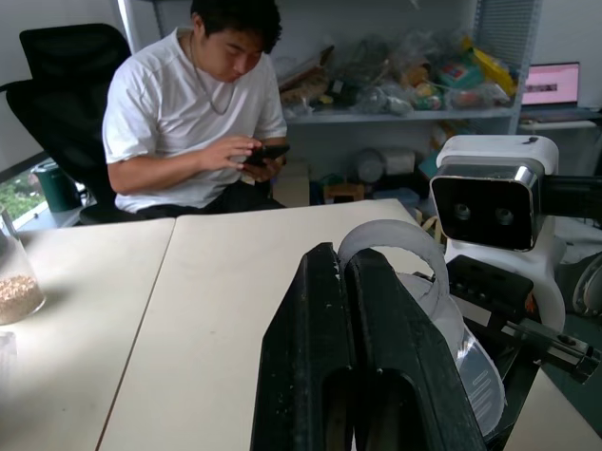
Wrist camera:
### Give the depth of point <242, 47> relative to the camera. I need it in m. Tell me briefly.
Around 0.850 m.

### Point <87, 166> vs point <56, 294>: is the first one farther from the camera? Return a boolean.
true

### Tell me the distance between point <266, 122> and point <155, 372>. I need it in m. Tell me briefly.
About 0.897 m.

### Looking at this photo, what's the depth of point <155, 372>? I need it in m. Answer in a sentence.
Its depth is about 0.344 m.

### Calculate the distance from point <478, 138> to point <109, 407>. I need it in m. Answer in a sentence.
I'd say 0.342 m.

